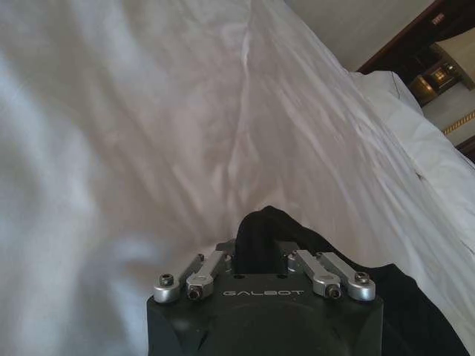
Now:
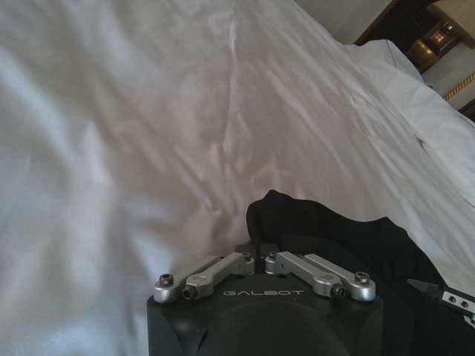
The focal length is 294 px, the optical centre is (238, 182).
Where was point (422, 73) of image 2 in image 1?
[422, 107]
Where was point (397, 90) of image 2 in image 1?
[400, 122]
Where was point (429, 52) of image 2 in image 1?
[429, 88]
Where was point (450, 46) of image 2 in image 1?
[449, 85]
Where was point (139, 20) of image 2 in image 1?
[150, 20]
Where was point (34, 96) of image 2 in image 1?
[12, 91]
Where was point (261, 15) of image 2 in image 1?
[274, 32]
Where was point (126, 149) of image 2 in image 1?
[117, 166]
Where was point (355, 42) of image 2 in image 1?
[359, 70]
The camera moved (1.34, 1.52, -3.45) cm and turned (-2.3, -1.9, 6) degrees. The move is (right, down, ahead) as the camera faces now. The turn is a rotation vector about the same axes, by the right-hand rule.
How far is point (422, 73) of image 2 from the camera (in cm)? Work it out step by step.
In image 1: (422, 107)
Lens distortion: small
With the camera's turn undone = (422, 107) rotated by (2.3, 1.9, -6) degrees = (428, 72)
Parallax in x = 428 − 422 = 6 px, too small to triangulate
Depth ≈ 237.1 cm
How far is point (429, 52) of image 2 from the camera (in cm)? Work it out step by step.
In image 1: (429, 88)
Lens distortion: small
With the camera's turn undone = (429, 88) rotated by (2.3, 1.9, -6) degrees = (434, 52)
Parallax in x = 434 − 429 = 5 px, too small to triangulate
Depth ≈ 208.5 cm
